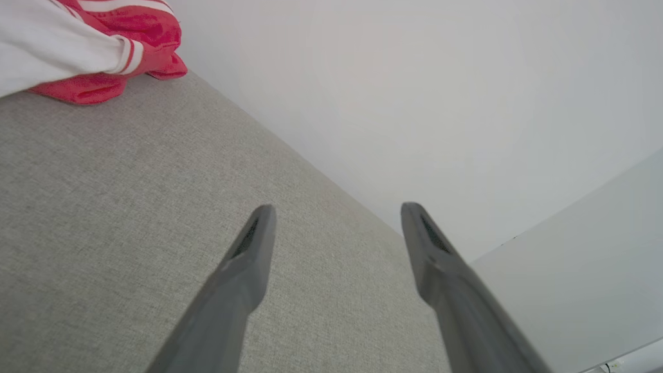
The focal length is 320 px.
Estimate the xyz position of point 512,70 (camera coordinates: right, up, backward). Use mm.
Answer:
(323, 207, -538)

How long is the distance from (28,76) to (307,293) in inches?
9.85

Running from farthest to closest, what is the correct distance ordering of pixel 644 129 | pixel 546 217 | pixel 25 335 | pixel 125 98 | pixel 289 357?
pixel 546 217, pixel 644 129, pixel 125 98, pixel 289 357, pixel 25 335

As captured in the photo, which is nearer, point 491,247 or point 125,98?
point 125,98

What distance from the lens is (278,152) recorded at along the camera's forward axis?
0.392 meters

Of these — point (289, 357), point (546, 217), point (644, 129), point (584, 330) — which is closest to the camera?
point (289, 357)

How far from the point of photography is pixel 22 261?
0.163 m

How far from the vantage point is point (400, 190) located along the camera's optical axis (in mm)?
686

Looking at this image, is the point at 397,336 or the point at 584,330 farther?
the point at 584,330

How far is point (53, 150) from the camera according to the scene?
205 millimetres

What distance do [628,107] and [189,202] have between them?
0.796 meters

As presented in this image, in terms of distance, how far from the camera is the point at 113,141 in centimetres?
24.2

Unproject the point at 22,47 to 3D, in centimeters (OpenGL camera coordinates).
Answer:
(-18.8, 8.4, -18.2)

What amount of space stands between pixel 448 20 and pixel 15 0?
20.28 inches

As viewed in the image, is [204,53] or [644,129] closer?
[204,53]

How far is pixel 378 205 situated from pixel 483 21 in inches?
16.00

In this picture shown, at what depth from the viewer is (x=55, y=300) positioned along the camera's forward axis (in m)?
0.163

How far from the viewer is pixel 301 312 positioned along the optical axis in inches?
10.25

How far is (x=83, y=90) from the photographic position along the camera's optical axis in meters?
0.228

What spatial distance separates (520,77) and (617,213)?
19.53 inches

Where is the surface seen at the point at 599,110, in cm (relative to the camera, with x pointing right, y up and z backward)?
(53.0, 14.8, -58.8)

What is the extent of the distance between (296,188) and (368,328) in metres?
0.164

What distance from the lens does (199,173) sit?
281mm
